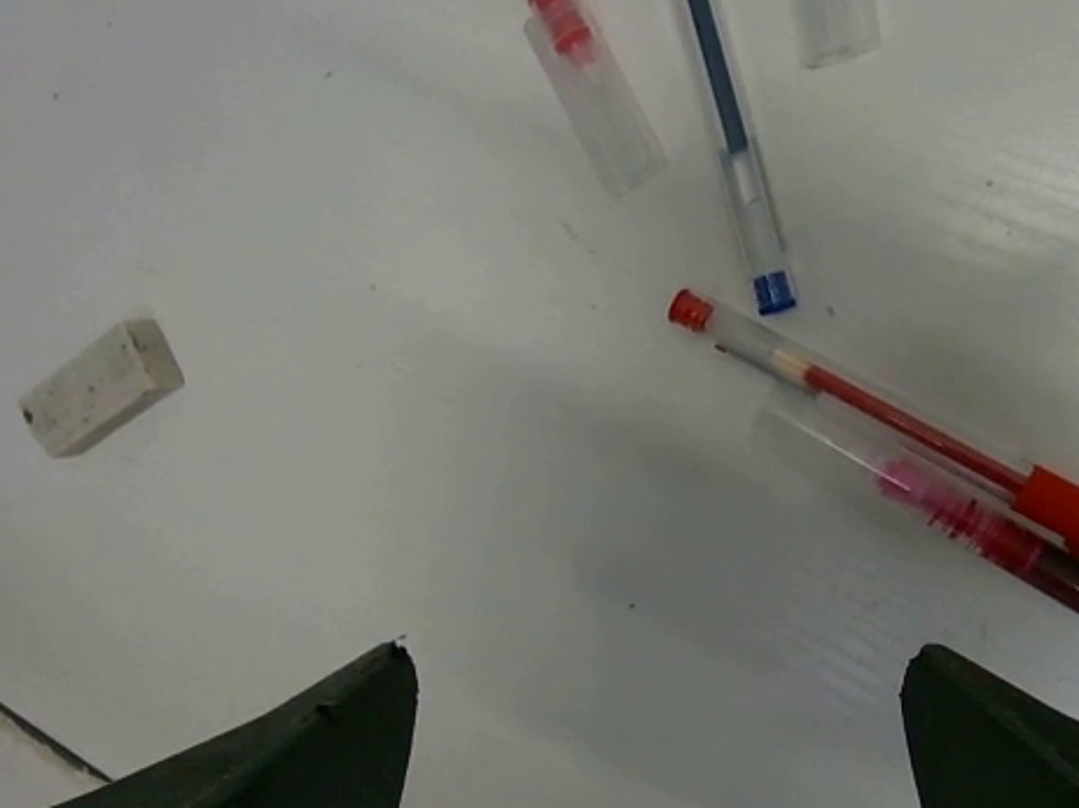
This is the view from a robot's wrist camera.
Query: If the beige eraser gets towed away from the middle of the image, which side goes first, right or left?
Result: left
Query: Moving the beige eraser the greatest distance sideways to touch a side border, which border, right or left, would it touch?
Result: right
